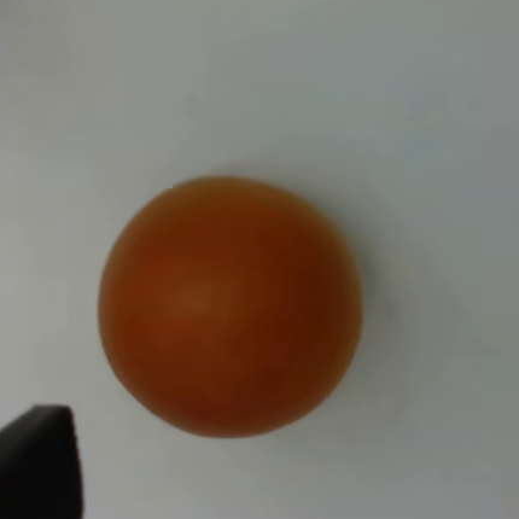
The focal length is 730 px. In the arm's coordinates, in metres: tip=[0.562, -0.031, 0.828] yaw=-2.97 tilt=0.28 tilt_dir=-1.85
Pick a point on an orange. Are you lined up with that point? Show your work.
Orange: pixel (232, 289)
Where the gripper would land: (321, 364)
Offset right in the picture ≈ -0.019 m
Offset up in the picture ≈ 0.018 m
Picture right, in the arm's axes = (cos(yaw), sin(yaw)) = (cos(-2.97), sin(-2.97)) = (-0.985, -0.171)
Picture up, in the arm's axes = (-sin(yaw), cos(yaw)) = (0.171, -0.985)
Move = offset right × picture right + offset up × picture up = -0.019 × (-0.985, -0.171) + 0.018 × (0.171, -0.985) = (0.022, -0.014) m
New position = tip + move = (0.562, -0.031) + (0.022, -0.014) = (0.584, -0.045) m
Distance to move = √(0.022² + (-0.014)²) = 0.026 m
Lined up (within 0.02 m)? 0.026 ≥ 0.02, so no
